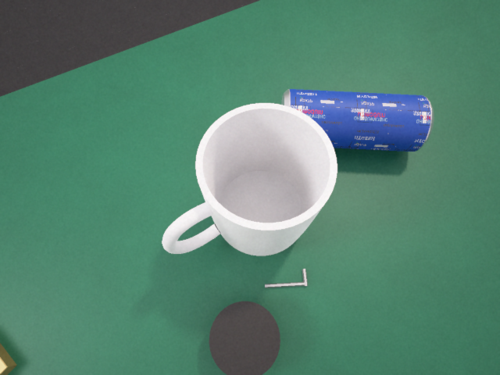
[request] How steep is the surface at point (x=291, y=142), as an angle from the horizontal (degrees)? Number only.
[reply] 89
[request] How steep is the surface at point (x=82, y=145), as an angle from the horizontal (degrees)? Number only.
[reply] 0
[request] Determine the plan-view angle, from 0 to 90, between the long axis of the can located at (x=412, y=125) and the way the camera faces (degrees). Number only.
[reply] 88
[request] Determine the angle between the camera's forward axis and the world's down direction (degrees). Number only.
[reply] 22
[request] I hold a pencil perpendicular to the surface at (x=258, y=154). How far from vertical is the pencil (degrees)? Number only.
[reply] 88
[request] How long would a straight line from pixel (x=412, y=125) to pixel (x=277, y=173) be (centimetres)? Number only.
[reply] 12.7
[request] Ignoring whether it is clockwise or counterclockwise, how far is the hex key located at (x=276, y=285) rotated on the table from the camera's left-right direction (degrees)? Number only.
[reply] 3
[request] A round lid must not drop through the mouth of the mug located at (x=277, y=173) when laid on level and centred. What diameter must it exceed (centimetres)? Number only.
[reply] 8.3
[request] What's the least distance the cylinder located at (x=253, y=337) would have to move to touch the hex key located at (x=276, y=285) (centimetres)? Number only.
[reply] 1.5
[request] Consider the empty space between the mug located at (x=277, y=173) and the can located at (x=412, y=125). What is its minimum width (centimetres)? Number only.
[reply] 1.8
